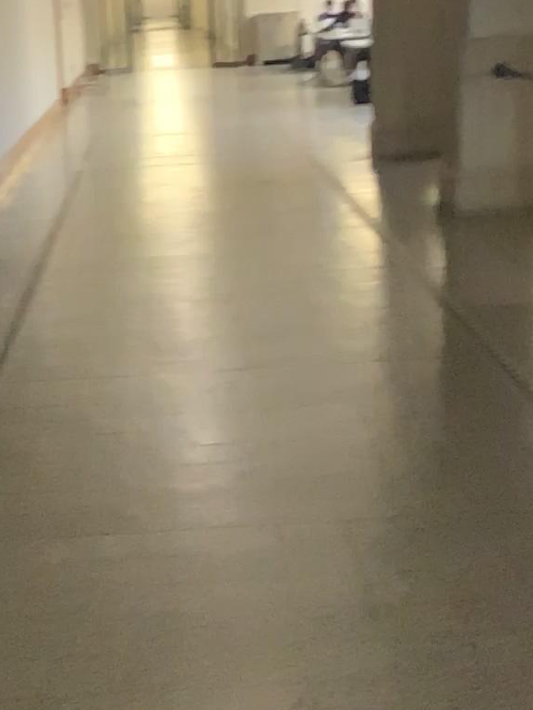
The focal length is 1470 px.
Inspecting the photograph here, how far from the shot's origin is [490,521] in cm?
428

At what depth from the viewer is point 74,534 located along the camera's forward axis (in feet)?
14.0

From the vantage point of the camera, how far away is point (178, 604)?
3.80 meters

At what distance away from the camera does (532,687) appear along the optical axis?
3306 mm

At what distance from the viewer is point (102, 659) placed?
11.5 ft

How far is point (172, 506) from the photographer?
446 centimetres
